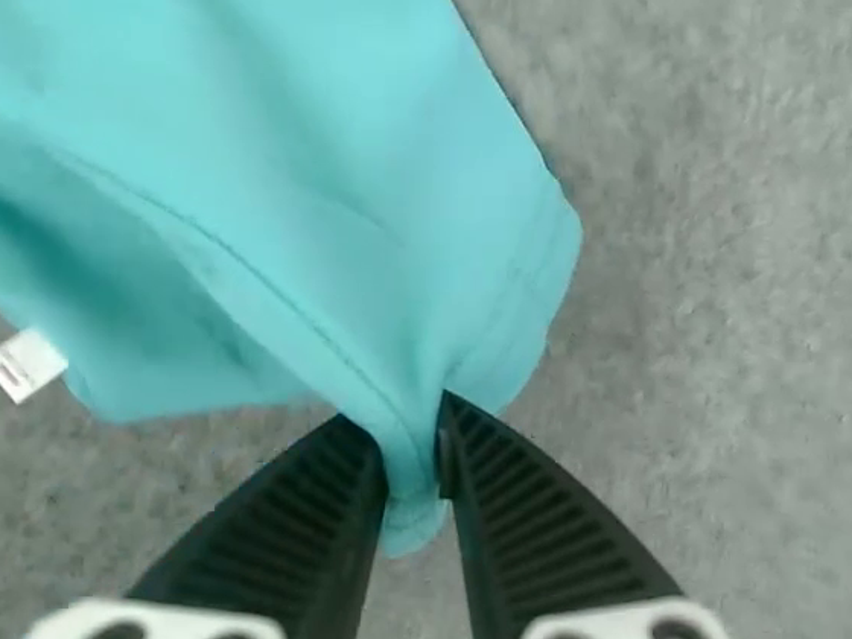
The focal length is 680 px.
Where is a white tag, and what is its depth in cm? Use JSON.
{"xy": [22, 364], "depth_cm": 19.2}
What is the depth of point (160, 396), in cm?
20.0
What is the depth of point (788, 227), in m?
0.290
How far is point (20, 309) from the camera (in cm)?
17.6
